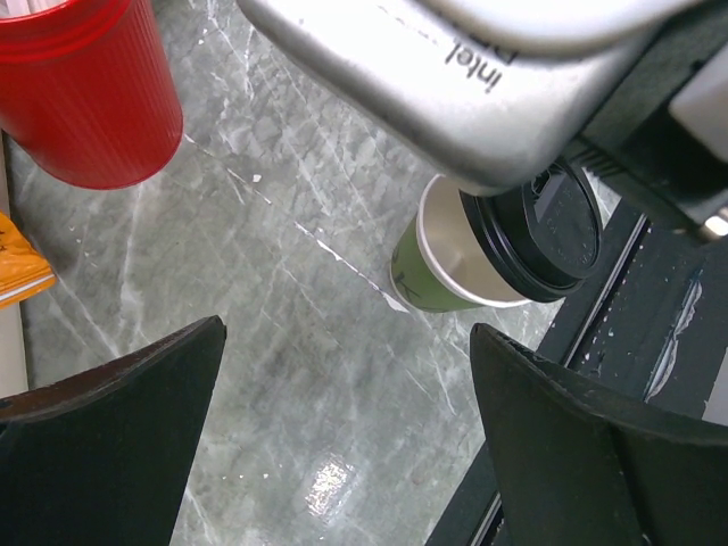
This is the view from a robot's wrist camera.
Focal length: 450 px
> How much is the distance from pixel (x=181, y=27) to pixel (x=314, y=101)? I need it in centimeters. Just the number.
11.8
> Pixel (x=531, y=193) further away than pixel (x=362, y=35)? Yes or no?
Yes.
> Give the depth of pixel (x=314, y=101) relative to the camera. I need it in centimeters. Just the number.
35.9
